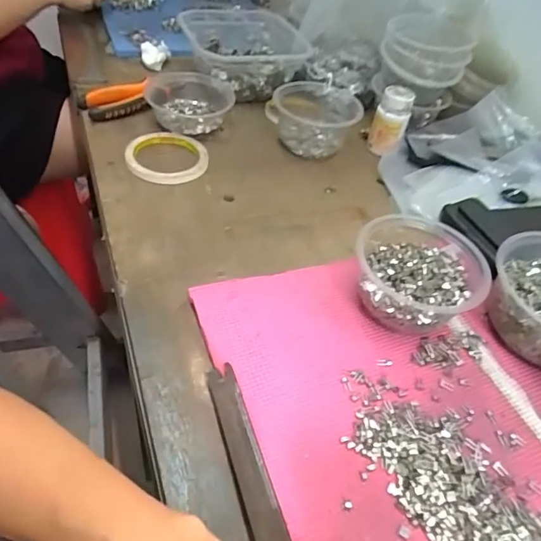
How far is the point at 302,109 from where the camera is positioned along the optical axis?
71.7 cm

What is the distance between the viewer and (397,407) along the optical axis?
14.79 inches

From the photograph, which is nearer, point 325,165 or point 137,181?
point 137,181

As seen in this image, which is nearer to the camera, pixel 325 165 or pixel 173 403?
pixel 173 403

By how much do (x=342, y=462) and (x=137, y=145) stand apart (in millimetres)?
431

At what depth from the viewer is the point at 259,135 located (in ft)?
2.190

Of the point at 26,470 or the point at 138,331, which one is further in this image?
the point at 138,331

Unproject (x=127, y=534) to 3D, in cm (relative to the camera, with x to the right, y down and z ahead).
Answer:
(-7.4, 13.7, 24.7)

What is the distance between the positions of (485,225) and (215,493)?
42.1cm

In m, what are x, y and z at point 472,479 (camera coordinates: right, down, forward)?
(0.143, 0.148, 0.338)

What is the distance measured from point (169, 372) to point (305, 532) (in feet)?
0.508

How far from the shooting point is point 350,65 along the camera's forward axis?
0.723 m

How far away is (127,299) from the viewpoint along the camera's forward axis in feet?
1.427

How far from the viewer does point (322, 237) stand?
1.752 ft

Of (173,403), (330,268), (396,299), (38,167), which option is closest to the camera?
(173,403)

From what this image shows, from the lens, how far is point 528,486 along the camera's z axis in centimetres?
34.4

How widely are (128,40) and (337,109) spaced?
356mm

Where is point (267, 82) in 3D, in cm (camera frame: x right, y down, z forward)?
(-0.5, -27.3, 69.3)

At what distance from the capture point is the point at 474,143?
61.5cm

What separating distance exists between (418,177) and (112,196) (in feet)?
1.238

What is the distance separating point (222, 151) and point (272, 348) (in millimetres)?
327

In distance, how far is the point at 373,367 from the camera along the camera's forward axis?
0.400 m

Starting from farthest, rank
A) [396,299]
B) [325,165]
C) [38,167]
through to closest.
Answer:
[38,167]
[325,165]
[396,299]
